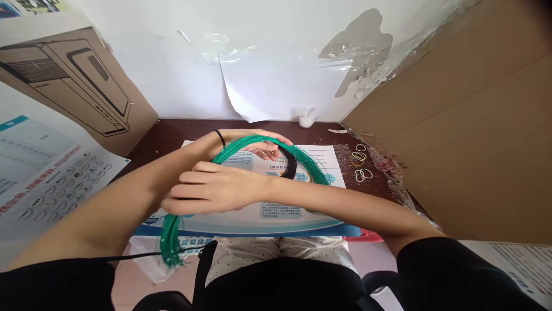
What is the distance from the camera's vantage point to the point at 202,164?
176 millimetres

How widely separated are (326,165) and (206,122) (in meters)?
0.418

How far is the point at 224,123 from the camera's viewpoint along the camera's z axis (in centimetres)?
47.0

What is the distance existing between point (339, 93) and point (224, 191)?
430 mm

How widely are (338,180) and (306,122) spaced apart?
9.90 inches

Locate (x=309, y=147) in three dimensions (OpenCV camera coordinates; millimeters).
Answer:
(98, -34, 396)

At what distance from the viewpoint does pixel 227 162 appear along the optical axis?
1.158ft

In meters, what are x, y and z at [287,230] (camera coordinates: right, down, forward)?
(0.023, 0.191, 0.268)

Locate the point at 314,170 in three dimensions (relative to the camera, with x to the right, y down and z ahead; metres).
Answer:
(0.094, 0.046, 0.339)

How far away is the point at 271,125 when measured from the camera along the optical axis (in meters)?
0.466

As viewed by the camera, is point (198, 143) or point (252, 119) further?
point (252, 119)

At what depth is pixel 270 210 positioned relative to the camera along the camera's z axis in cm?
28.0

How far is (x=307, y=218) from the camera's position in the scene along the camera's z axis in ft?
0.889

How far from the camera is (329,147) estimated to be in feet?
1.298

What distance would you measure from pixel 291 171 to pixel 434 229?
0.242 m

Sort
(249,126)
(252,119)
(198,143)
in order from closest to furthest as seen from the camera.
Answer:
(198,143) < (252,119) < (249,126)

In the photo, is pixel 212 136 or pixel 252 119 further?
pixel 252 119

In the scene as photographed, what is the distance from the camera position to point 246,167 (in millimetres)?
344

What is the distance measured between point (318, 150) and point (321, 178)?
10.9 cm

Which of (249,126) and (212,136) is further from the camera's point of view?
(249,126)

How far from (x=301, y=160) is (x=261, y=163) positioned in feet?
0.334

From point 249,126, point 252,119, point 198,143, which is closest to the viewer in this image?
point 198,143

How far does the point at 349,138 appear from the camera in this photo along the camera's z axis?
0.436 meters
